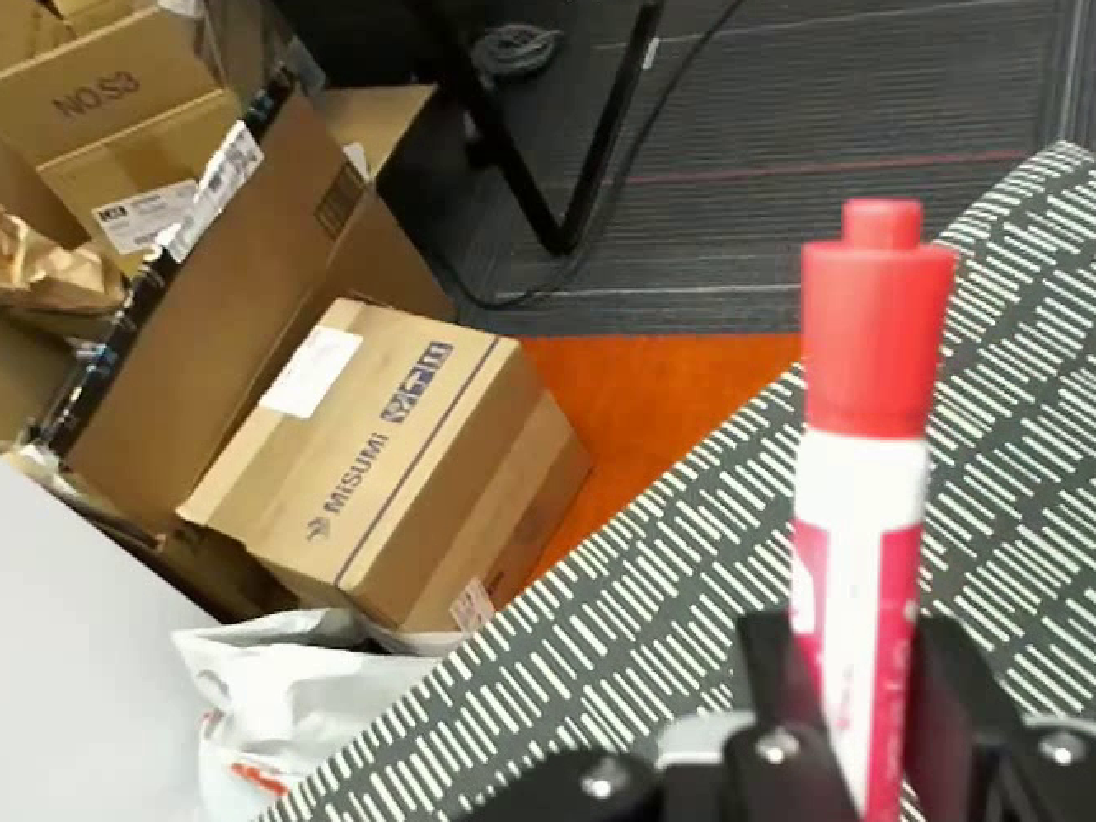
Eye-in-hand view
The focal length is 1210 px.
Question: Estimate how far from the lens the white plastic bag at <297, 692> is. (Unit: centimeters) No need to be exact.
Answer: 93

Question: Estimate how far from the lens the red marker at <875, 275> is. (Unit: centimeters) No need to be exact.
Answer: 15

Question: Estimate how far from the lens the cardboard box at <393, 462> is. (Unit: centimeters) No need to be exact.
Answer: 108

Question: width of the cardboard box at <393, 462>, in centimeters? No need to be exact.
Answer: 30

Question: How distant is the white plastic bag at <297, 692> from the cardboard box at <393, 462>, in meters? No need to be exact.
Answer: 0.25

